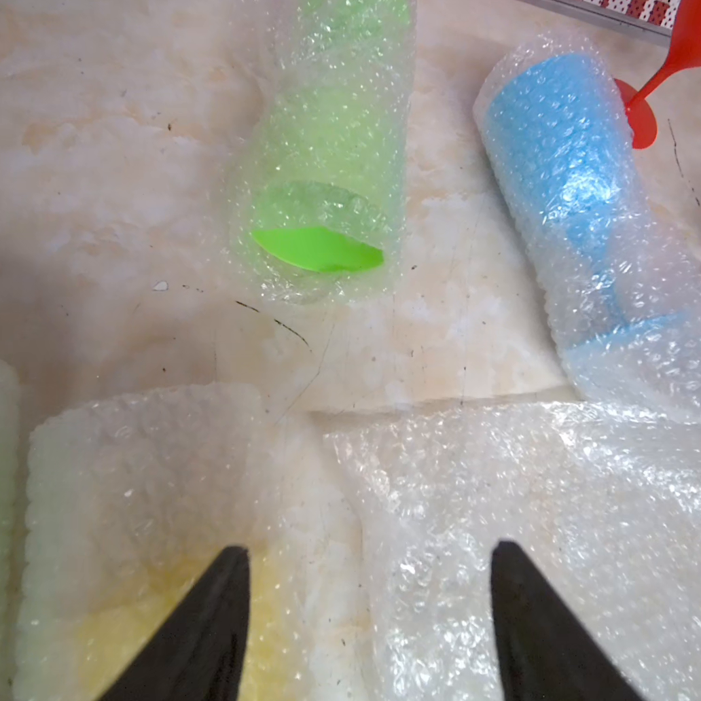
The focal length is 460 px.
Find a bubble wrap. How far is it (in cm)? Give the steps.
Pixel: (630, 314)
Endpoints: (533, 40), (665, 412)
Size in pixels = √((665 − 533)² + (412 − 40)²) = 395 px
True size ≈ 23.3 cm
Depth = focal length × true size / size in pixels = 460 × 23.3 / 395 = 27.1 cm
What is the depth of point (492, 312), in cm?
31.0
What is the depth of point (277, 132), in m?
0.224
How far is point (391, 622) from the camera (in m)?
0.226
